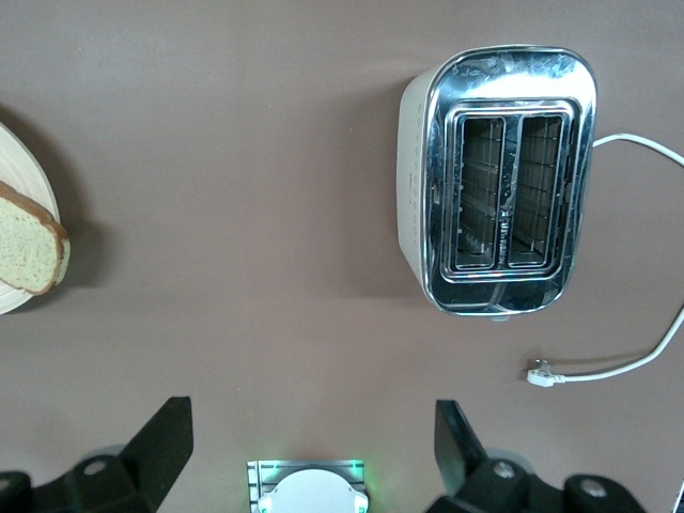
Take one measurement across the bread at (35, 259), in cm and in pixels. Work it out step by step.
Real span ~ 11.5 cm
Endpoints: (35, 202), (35, 294)
Apparent span = 294 - 202 = 92 px
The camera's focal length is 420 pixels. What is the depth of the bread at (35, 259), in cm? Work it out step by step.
Depth = focal length * real span / apparent span = 420 * 11.5 / 92 = 52.5 cm
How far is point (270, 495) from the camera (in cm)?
69.5
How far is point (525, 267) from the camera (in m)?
0.406
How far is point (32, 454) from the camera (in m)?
0.671
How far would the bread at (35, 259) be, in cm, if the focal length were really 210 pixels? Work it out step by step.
Depth = focal length * real span / apparent span = 210 * 11.5 / 92 = 26.2 cm
